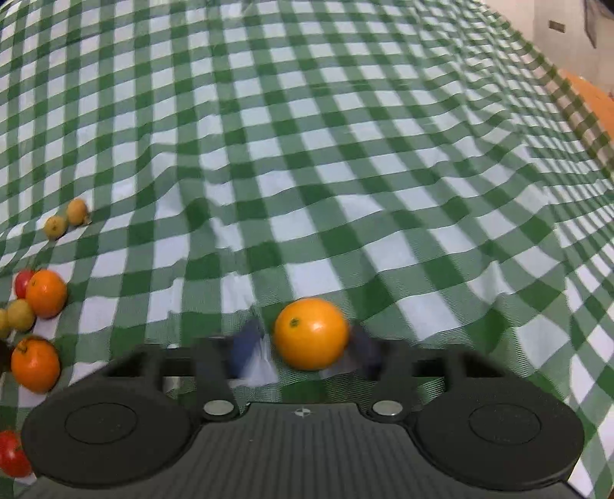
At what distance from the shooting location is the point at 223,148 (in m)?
0.298

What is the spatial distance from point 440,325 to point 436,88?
37.8 cm

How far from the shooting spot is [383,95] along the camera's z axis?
1.113 feet

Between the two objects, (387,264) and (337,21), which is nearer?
(387,264)

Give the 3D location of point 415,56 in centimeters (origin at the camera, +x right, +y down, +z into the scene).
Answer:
(18.8, -33.7, 36.8)

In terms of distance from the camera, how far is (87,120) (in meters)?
0.285

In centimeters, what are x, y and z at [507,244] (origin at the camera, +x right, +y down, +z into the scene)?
(16.9, -1.0, 19.4)

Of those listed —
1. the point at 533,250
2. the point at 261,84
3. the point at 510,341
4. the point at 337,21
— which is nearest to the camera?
the point at 510,341

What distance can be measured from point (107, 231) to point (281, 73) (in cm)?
29.7

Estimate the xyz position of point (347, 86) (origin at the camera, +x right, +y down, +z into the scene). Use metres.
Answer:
(0.060, -0.232, 0.339)

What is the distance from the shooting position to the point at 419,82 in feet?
1.167

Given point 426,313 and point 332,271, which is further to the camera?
point 332,271

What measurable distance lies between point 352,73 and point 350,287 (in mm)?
326

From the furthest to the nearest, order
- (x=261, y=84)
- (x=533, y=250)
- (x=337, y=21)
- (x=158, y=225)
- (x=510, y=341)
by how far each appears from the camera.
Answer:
(x=337, y=21)
(x=261, y=84)
(x=158, y=225)
(x=533, y=250)
(x=510, y=341)

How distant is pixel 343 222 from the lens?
232 millimetres

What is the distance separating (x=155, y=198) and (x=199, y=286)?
0.433 feet

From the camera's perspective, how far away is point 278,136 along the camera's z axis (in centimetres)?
30.7

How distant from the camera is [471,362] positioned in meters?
0.074

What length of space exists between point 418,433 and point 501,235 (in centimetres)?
22.1

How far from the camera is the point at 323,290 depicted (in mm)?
188

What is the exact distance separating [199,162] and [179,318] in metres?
0.188

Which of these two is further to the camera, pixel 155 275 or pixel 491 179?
pixel 491 179

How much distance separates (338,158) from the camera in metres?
0.292
